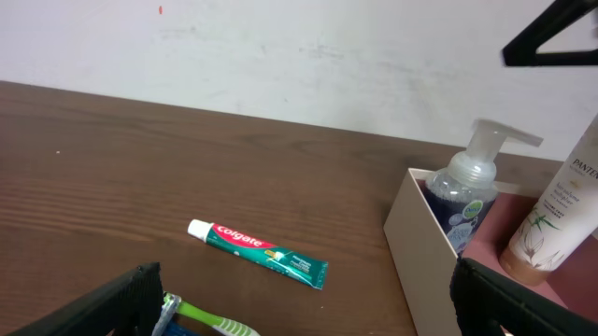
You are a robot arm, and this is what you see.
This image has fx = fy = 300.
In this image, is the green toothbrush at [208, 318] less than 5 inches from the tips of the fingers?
no
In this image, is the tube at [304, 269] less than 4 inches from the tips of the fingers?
no
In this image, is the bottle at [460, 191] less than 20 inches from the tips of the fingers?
yes
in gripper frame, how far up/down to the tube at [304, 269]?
down: 5.8 inches
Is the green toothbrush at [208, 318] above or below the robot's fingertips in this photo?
below
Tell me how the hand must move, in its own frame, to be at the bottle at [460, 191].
right: 5.9 inches, down: 2.9 inches, forward: 7.0 inches
